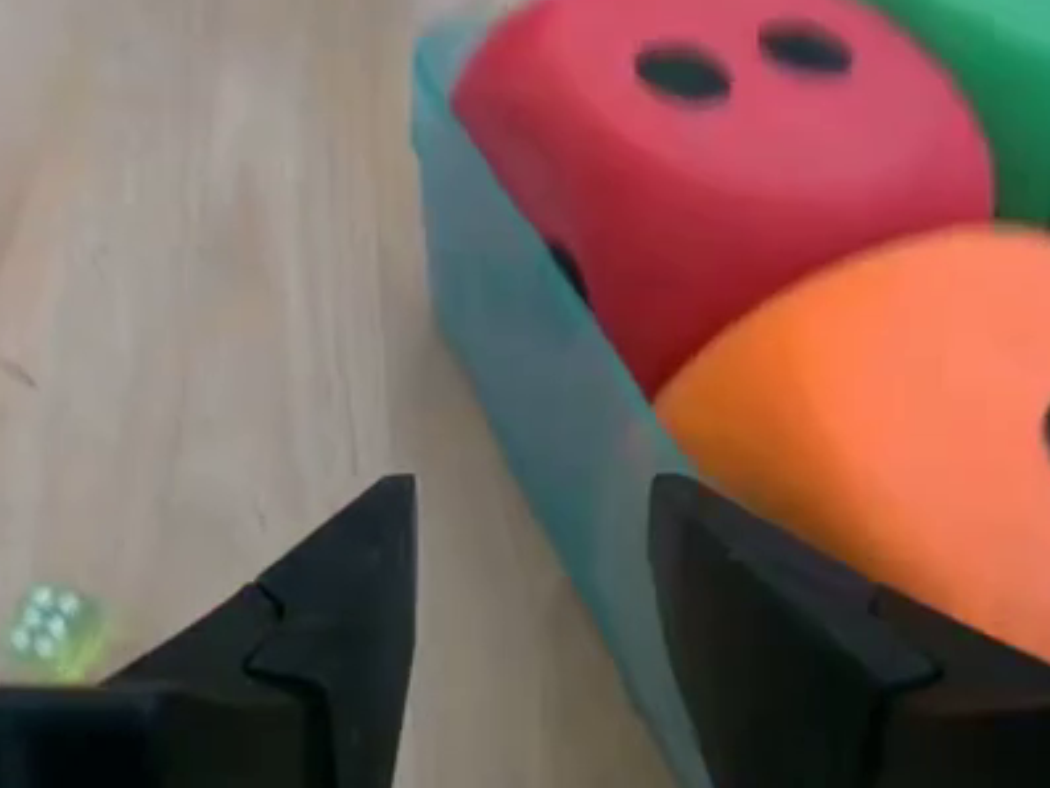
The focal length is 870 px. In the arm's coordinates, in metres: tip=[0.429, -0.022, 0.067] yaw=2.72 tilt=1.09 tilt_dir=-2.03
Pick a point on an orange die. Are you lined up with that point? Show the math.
Orange die: pixel (974, 456)
Spot straight below the gripper: (480, 717)
Offset right in the picture ≈ 0.056 m
Offset up in the picture ≈ 0.005 m
Picture right, in the arm's axes = (cos(yaw), sin(yaw)) = (cos(2.72), sin(2.72)) = (-0.912, 0.409)
Picture up, in the arm's axes = (-sin(yaw), cos(yaw)) = (-0.409, -0.912)
Move = offset right × picture right + offset up × picture up = 0.056 × (-0.912, 0.409) + 0.005 × (-0.409, -0.912) = (-0.053, 0.018) m
Target = tip + move = (0.429, -0.022) + (-0.053, 0.018) = (0.376, -0.004) m
Length of the move = √((-0.053)² + 0.018²) = 0.056 m
Lined up (within 0.02 m)? 0.056 ≥ 0.02, so no
